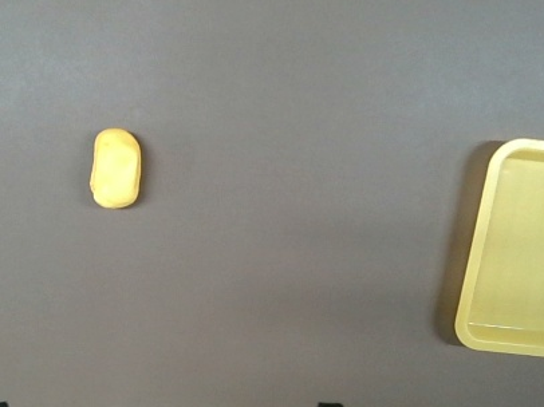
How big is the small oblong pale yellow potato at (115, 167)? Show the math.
Physical span ≈ 9.2 cm
Edge pixels: (112, 208), (119, 129)
Apparent span = √((119 − 112)² + (208 − 129)²) = 79 px
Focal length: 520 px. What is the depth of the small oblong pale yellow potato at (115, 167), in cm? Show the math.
Distance = focal length × physical span ÷ apparent span = 520 × 9.2 ÷ 79 = 60.6 cm
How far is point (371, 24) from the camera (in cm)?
60.4
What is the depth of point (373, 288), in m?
0.662
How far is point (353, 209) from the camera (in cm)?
64.5
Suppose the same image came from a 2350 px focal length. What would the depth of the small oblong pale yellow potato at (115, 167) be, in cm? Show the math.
Distance = focal length × physical span ÷ apparent span = 2350 × 9.2 ÷ 79 = 273.7 cm
